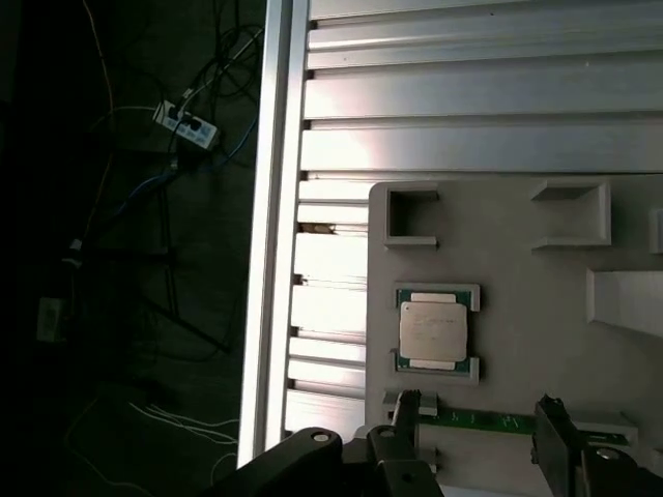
camera range to the narrow green circuit strip at (487, 419): 25.0 centimetres.
the spot at (71, 283) camera depth: 125.8 centimetres.
estimated depth of the spot at (155, 71): 115.4 centimetres.
sensor-to-spot at (126, 191) distance: 119.0 centimetres.
